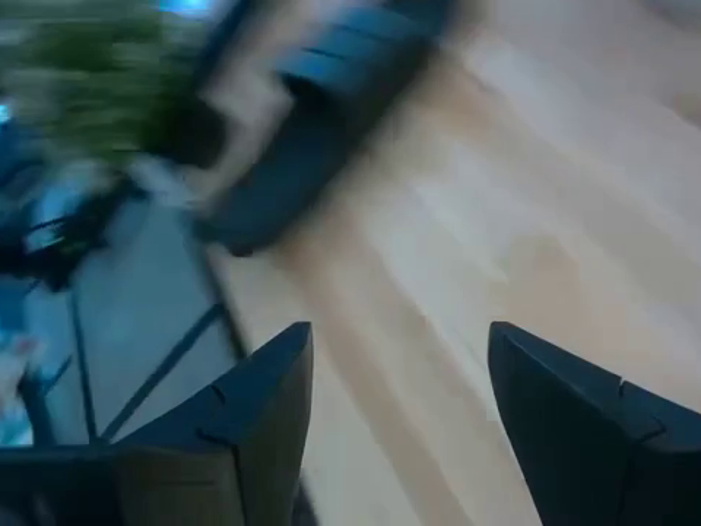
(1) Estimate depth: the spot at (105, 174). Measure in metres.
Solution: approximately 0.406 m
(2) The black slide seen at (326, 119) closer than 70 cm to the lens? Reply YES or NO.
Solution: YES
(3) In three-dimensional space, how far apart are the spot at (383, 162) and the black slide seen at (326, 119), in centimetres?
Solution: approximately 6.0 cm
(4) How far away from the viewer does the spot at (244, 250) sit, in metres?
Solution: approximately 0.395 m
